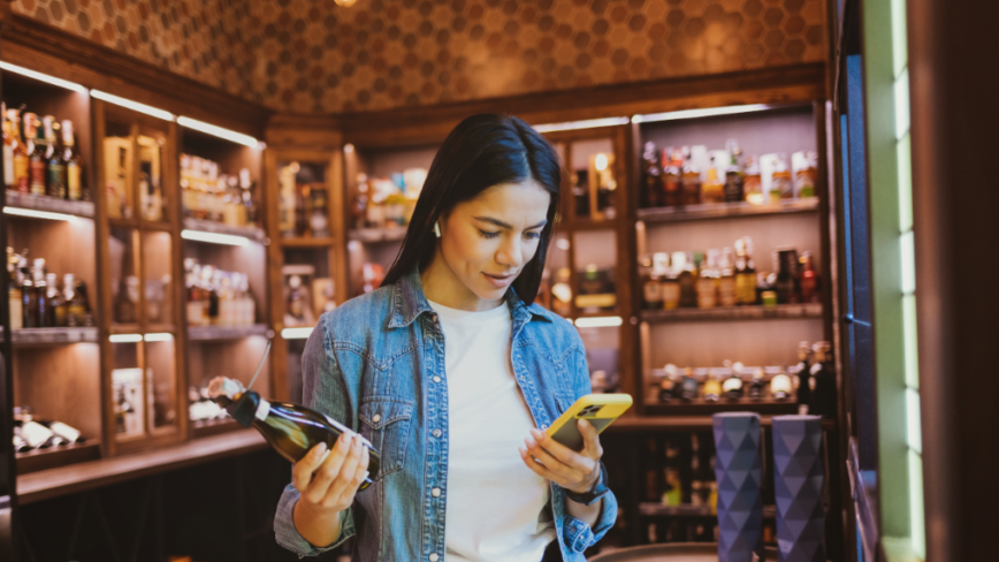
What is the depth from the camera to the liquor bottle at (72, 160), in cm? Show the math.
Edge pixels: (67, 119), (76, 200)
Real size parallel to the image plane ~ 33.7 cm
Apparent size = sqrt((76 - 67)**2 + (200 - 119)**2) = 81 px
Focal length ~ 920 px
Distance = focal length * real size / apparent size = 920 * 33.7 / 81 = 382.8 cm
